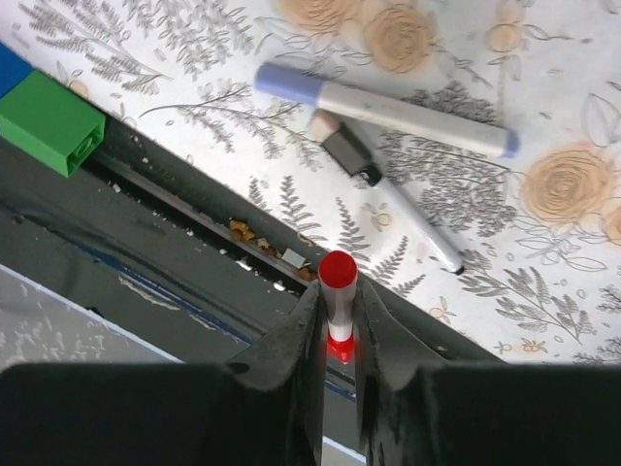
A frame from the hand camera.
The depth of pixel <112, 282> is 0.302 m.
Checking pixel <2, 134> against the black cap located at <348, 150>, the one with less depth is the black cap located at <348, 150>.
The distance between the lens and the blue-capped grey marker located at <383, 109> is 0.185 m.
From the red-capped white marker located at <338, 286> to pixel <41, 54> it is 0.207 m.
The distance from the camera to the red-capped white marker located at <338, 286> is 0.115 m.
